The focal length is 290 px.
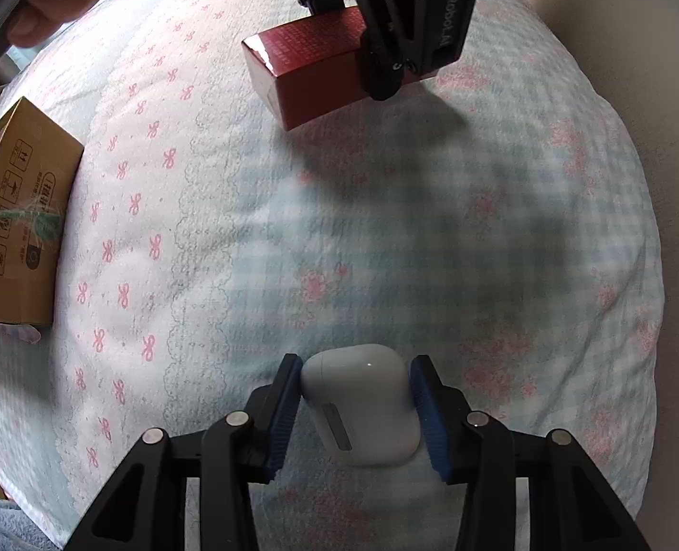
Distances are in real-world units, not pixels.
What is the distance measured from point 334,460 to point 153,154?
21.9 centimetres

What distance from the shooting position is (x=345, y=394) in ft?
0.323

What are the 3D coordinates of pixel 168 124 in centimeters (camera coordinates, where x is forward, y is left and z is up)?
(16.4, 12.5, 11.0)

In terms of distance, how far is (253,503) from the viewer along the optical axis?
115 mm

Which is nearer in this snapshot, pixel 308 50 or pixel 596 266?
pixel 308 50

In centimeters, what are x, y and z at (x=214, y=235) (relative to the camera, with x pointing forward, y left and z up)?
(15.0, 6.9, 2.2)

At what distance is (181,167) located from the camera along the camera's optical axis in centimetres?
15.8

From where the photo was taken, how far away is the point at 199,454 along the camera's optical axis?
6.3cm

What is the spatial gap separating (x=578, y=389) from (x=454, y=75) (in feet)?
0.716

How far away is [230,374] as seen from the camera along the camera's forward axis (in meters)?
0.134

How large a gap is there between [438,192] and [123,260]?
0.195 meters

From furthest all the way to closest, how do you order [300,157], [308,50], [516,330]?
1. [300,157]
2. [516,330]
3. [308,50]

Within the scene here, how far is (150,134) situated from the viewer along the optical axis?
165 millimetres

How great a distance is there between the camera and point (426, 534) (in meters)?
0.107

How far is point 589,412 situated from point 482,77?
23.8 cm

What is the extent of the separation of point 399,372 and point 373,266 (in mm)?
54

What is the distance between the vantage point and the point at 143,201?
0.157 metres

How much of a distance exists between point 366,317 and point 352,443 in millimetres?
58

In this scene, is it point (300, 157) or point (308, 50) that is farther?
point (300, 157)

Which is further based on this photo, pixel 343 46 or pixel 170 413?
pixel 170 413

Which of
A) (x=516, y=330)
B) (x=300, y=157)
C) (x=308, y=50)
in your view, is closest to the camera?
(x=308, y=50)

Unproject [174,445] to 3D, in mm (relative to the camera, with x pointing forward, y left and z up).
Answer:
(64, 49, -48)

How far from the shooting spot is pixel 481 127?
0.487ft
